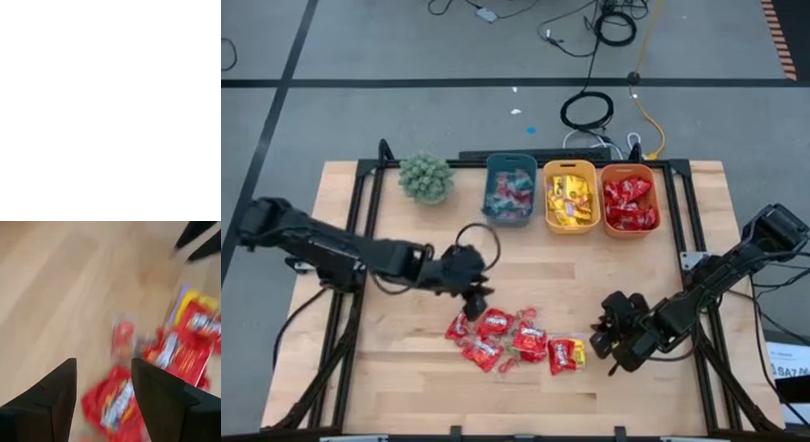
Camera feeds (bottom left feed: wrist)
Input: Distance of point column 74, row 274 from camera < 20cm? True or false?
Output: false
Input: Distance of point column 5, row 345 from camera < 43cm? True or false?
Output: true
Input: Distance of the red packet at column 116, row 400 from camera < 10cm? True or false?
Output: false
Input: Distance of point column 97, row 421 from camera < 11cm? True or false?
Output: false
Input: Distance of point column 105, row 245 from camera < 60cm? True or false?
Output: true
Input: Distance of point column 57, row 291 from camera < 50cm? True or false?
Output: true
